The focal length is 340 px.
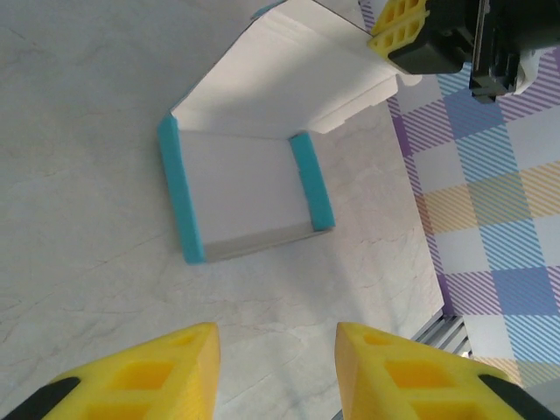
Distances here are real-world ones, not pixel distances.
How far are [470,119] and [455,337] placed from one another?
0.425 meters

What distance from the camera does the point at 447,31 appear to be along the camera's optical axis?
210 mm

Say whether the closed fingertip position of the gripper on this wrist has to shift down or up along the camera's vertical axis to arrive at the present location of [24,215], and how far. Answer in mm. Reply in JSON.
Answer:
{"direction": "up", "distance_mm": 32}

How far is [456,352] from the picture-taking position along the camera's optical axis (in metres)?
0.665

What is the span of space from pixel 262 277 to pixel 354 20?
54.3 centimetres

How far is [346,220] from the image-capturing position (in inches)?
20.03

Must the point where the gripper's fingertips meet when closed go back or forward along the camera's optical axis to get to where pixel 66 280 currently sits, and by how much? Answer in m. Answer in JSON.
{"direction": "forward", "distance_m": 0.166}

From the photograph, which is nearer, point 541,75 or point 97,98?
point 97,98

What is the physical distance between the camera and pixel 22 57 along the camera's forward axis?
269mm

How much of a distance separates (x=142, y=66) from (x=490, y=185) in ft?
2.041

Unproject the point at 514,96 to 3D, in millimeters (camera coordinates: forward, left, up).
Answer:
(594, -419, 200)

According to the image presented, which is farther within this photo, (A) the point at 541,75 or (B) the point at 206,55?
(A) the point at 541,75

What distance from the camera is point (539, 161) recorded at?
582 millimetres

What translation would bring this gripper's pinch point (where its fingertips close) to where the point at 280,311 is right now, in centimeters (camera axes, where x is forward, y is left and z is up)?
(29.9, -0.5, -7.9)

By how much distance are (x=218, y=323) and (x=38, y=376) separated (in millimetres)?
148

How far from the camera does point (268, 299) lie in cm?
38.3

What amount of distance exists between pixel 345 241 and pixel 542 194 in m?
0.378

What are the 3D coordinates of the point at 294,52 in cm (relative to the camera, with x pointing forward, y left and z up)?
(25.7, -1.5, 12.0)

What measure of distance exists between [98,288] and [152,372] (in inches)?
9.21

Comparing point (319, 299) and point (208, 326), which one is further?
point (319, 299)

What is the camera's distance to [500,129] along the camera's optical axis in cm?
61.6

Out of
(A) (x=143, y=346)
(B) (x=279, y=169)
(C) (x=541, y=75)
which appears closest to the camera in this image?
(A) (x=143, y=346)

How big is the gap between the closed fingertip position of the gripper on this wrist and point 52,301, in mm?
230

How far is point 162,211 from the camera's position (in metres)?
0.322

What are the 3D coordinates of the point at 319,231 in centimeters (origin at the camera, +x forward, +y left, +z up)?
(45.1, -5.9, -2.7)

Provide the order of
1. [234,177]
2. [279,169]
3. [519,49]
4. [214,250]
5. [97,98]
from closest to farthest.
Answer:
1. [519,49]
2. [97,98]
3. [214,250]
4. [234,177]
5. [279,169]

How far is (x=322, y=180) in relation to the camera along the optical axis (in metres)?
0.444
